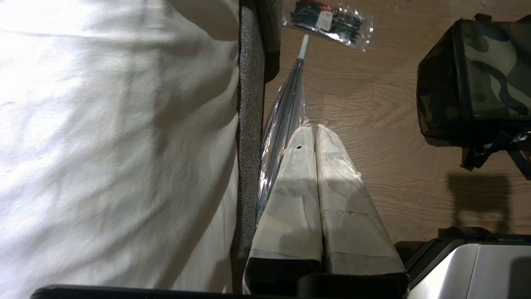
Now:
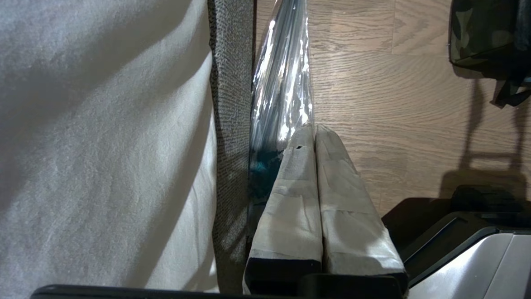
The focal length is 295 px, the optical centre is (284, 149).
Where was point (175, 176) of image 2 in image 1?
[216, 181]
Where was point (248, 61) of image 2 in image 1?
[258, 129]
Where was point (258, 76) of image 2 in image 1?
[264, 144]
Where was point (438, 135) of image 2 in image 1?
[420, 194]
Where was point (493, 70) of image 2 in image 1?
[457, 140]
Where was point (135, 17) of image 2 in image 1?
[208, 82]
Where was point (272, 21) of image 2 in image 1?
[277, 103]
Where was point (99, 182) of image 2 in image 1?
[187, 162]
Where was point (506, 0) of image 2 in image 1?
[450, 86]
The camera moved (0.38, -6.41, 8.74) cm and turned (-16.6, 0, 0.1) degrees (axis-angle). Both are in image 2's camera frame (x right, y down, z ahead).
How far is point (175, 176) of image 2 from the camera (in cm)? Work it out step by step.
In image 1: (216, 181)
Lens distortion: small
Corrected for the turn = (216, 181) rotated by (16.6, 0, -0.1) degrees = (215, 95)
Disparity in y = 95 - 176 = -81 px
Pixels from centre = 95 - 149 = -54 px
Depth = (focal length * move down - pixels from centre * move ahead) / disparity = (295 * (-6.41) - (-54) * 8.74) / (-81) = (-1890.95 - (-471.96)) / (-81) = -1418.99 / (-81) = 17.5 cm
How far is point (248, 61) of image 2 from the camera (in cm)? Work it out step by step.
In image 1: (258, 129)
Lens distortion: small
Corrected for the turn = (258, 129) rotated by (16.6, 0, -0.1) degrees = (256, 39)
Disparity in y = 39 - 61 = -22 px
Pixels from centre = 39 - 149 = -110 px
Depth = (focal length * move down - pixels from centre * move ahead) / disparity = (295 * (-6.41) - (-110) * 8.74) / (-22) = (-1890.95 - (-961.4)) / (-22) = -929.55 / (-22) = 42.3 cm
